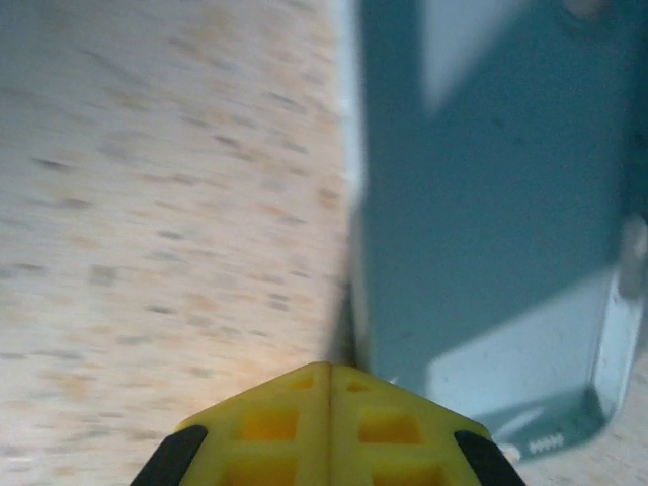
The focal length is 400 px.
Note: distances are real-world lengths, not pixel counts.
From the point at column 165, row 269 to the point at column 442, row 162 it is 6 cm.
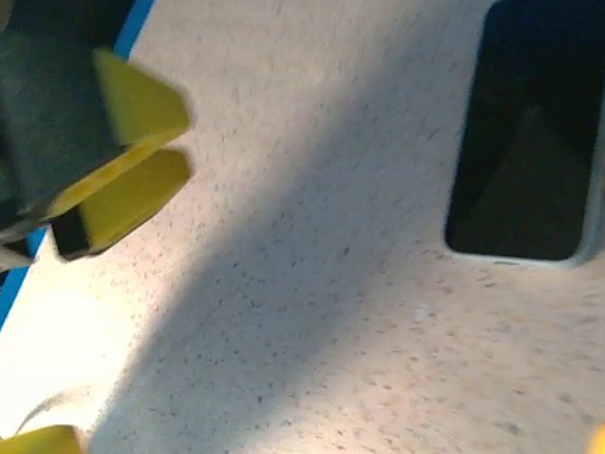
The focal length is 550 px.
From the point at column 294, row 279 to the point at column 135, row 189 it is 12 cm.
